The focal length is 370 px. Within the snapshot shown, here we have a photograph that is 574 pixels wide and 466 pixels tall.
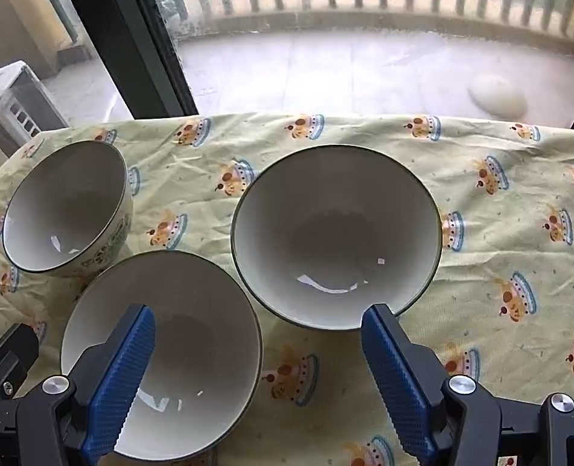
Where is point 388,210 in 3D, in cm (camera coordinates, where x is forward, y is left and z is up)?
(24.6, -6.9, 1.5)

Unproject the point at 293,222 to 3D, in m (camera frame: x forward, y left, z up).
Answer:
(0.258, -0.005, 0.007)

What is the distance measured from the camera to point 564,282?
0.246m

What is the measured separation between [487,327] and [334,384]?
12.2cm

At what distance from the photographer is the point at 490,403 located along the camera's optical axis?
6.3 cm

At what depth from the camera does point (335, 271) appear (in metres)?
0.252

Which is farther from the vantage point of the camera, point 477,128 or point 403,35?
point 403,35

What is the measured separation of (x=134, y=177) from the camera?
34.9 centimetres

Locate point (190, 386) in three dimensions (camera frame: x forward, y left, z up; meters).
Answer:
(0.220, 0.061, -0.100)

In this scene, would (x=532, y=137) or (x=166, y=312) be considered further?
(x=532, y=137)

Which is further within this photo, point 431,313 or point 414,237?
point 431,313

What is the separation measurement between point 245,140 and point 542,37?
1.542 ft

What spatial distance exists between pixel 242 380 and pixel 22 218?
23.9cm

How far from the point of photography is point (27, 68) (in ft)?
3.720

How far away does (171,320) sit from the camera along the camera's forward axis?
231mm

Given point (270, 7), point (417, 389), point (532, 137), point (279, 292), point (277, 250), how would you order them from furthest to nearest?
point (270, 7)
point (532, 137)
point (277, 250)
point (279, 292)
point (417, 389)

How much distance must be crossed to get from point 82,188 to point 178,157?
0.102 meters

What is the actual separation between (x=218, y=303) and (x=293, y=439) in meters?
0.107

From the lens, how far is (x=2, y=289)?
0.981 feet

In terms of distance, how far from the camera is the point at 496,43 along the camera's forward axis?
1.410 ft

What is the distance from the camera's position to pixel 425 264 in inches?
8.14

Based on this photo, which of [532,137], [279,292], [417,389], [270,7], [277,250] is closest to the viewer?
[417,389]

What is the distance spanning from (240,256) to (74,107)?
6.478 feet
